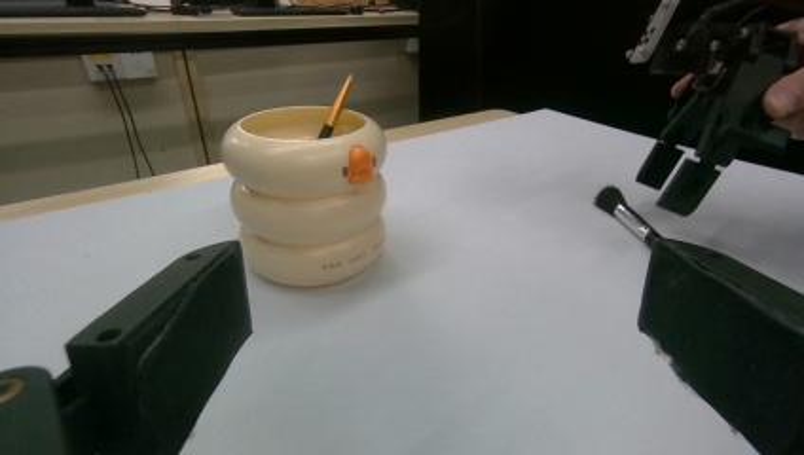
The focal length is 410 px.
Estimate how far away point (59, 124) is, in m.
1.149
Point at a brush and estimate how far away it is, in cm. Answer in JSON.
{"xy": [624, 217], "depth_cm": 35.6}
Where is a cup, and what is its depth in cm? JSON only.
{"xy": [308, 194], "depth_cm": 23.4}
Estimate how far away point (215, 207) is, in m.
0.364
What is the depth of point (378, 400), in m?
0.201
